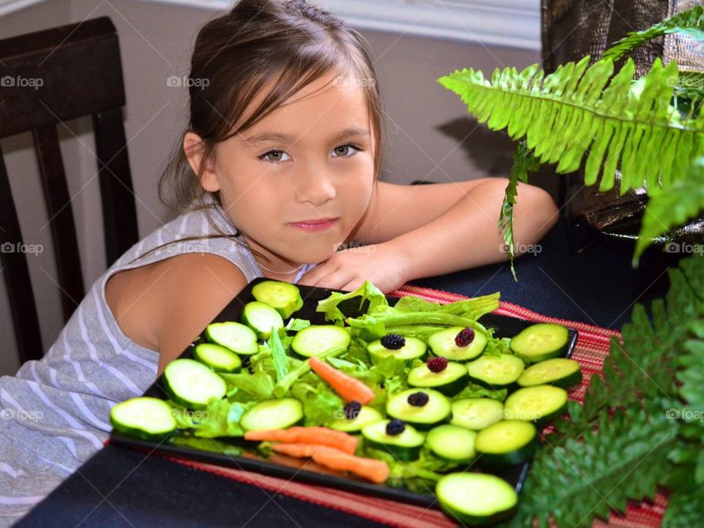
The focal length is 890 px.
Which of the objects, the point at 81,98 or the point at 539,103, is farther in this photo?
the point at 81,98

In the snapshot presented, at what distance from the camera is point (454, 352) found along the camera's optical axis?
78cm

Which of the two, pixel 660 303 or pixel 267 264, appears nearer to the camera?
pixel 660 303

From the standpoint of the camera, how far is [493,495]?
24.2 inches

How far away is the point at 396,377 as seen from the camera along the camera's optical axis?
2.49 feet

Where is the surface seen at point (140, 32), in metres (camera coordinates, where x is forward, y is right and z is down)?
(1.86, -0.44, -0.49)

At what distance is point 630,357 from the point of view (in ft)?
2.10

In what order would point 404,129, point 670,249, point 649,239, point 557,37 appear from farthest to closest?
point 404,129, point 557,37, point 670,249, point 649,239

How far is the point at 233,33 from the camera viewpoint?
44.5 inches

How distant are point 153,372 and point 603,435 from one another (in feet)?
2.30

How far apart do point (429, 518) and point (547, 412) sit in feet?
0.40

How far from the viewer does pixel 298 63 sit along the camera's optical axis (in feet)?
3.52

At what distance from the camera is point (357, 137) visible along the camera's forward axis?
1.10m

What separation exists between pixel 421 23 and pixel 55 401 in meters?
0.89

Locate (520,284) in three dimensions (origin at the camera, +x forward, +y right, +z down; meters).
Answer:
(1.12, 0.21, 0.03)

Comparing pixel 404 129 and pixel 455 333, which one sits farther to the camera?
pixel 404 129

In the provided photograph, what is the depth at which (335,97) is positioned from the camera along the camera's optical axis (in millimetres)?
1070

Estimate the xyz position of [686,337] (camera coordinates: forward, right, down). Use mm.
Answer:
(606, 226, 49)

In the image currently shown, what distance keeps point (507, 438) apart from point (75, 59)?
0.85 meters

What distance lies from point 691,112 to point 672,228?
0.34 meters

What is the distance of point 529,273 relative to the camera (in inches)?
45.2

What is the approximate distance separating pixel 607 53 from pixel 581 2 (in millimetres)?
304

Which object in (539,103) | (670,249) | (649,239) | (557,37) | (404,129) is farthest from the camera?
(404,129)
